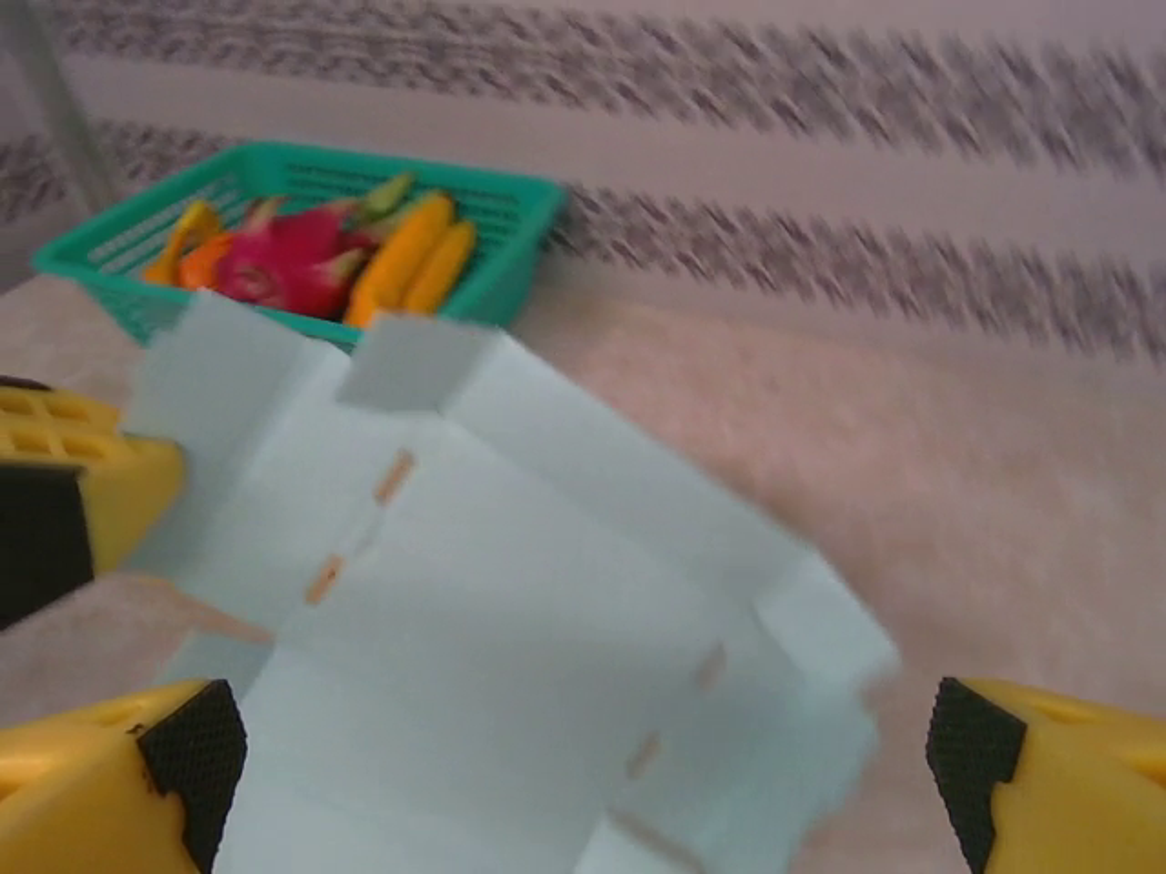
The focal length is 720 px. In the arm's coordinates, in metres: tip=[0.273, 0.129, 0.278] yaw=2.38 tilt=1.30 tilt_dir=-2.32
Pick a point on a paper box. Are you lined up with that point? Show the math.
Paper box: at (549, 656)
Spot straight below the gripper: below the picture
Offset right in the picture ≈ -0.017 m
Offset up in the picture ≈ 0.102 m
Picture right, in the arm's axes = (cos(yaw), sin(yaw)) = (cos(2.38), sin(2.38)) = (-0.724, 0.690)
Picture up, in the arm's axes = (-sin(yaw), cos(yaw)) = (-0.690, -0.724)
Move = offset right * picture right + offset up * picture up = -0.017 * (-0.724, 0.690) + 0.102 * (-0.690, -0.724) = (-0.058, -0.086) m
New position = tip + move = (0.273, 0.129) + (-0.058, -0.086) = (0.215, 0.043) m
Length of the move = sqrt((-0.058)^2 + (-0.086)^2) = 0.104 m
Lined up (within 0.02 m)? 0.104 >= 0.02, so no
